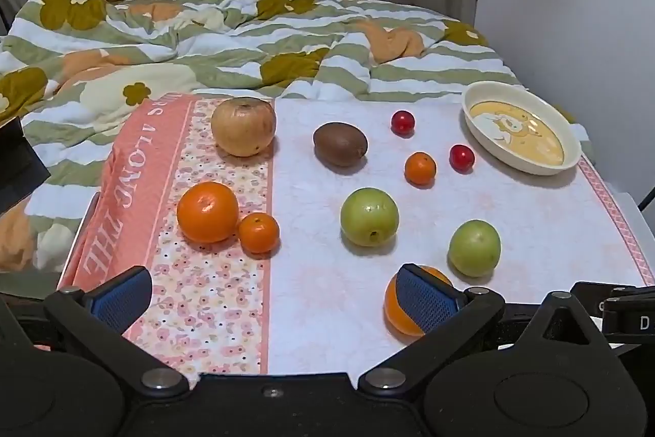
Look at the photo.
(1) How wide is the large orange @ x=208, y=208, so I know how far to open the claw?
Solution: Approximately 6 cm
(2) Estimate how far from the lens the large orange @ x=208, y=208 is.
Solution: Approximately 33 cm
